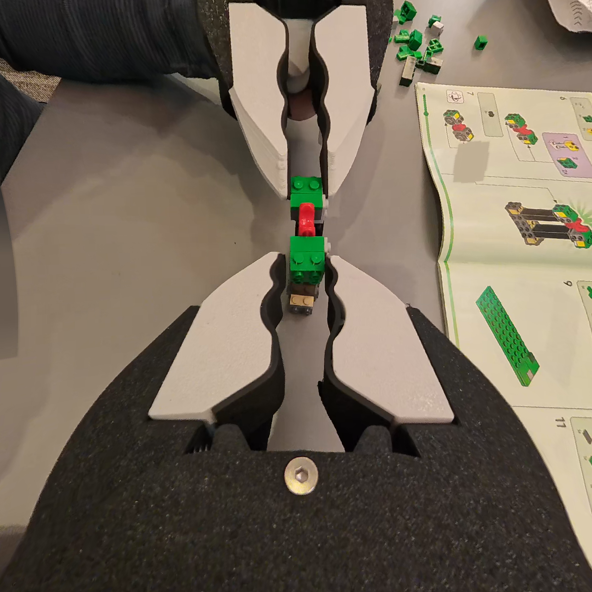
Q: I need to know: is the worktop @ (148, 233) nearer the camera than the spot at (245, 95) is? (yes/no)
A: no
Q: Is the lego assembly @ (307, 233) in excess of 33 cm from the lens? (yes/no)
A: no
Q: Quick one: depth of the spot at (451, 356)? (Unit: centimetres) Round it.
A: 8 cm
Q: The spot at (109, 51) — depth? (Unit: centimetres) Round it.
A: 23 cm
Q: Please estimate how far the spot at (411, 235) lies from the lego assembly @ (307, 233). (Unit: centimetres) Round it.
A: 13 cm
